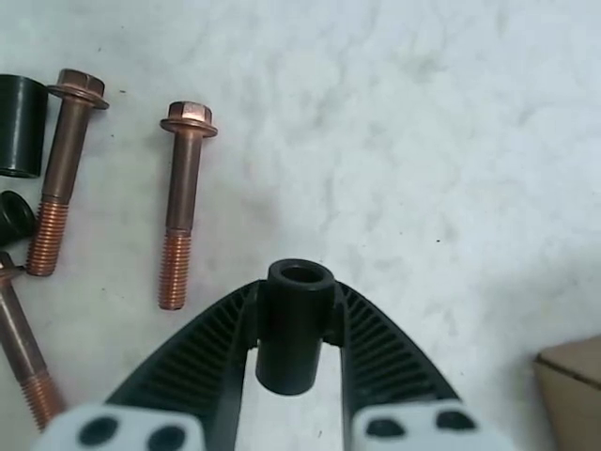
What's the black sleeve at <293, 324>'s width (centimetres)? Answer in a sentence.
The physical width of the black sleeve at <293, 324> comes out to 2.0 centimetres.
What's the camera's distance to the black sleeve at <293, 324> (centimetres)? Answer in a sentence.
The black sleeve at <293, 324> lies at roughly 11.8 centimetres from the camera.
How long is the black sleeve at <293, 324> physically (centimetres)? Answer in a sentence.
The real-world length of the black sleeve at <293, 324> comes to approximately 4.0 centimetres.
